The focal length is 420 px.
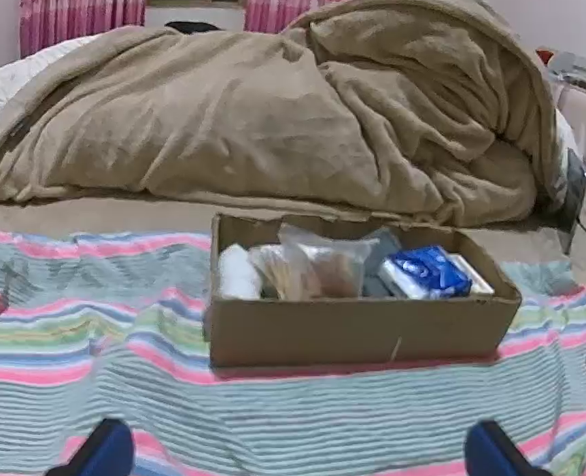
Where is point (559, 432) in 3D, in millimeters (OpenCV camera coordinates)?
(222, 149, 264)

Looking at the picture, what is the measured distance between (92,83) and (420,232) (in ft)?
1.850

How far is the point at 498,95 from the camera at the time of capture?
1.992 ft

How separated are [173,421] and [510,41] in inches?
26.73

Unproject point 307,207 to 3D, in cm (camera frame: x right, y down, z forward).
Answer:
(2.1, -4.5, 60.6)

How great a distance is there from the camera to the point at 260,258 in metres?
0.345

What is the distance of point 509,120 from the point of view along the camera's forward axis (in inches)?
25.79

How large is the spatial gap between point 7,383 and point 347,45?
26.20 inches

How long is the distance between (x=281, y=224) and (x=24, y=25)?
3.067 metres

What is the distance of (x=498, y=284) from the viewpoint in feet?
1.150

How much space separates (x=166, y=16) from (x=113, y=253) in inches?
108.02

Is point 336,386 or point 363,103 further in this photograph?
point 363,103

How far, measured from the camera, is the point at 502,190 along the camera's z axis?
66.8 cm

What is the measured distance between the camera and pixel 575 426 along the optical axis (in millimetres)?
274

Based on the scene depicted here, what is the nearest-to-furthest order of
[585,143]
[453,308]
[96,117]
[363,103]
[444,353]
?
[453,308] < [444,353] < [96,117] < [363,103] < [585,143]

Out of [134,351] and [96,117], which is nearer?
[134,351]

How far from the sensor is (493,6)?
2422 millimetres

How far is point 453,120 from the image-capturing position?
0.611 metres

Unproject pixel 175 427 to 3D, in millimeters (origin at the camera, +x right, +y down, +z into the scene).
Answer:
(-76, 118, 237)

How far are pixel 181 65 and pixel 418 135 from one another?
415mm

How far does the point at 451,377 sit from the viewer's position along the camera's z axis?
0.313 meters

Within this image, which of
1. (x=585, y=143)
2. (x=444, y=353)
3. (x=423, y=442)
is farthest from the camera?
(x=585, y=143)

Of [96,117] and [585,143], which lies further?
[585,143]
